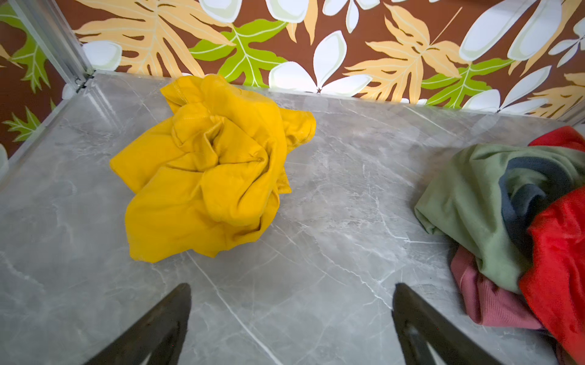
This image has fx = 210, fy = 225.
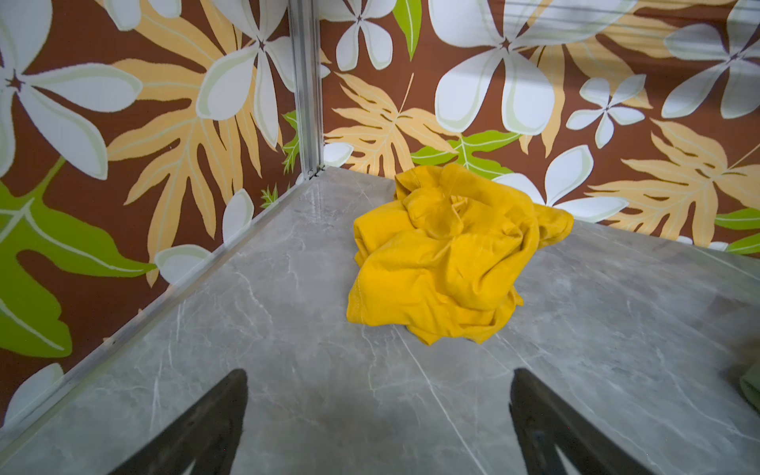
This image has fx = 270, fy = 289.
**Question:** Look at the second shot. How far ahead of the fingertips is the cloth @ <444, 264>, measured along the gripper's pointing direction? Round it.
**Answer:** 5 in

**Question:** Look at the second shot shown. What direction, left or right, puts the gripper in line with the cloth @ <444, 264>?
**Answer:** right

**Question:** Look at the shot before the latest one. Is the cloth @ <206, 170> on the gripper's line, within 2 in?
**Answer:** no

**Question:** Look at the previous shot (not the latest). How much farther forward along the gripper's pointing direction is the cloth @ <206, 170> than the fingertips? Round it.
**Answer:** 5 in

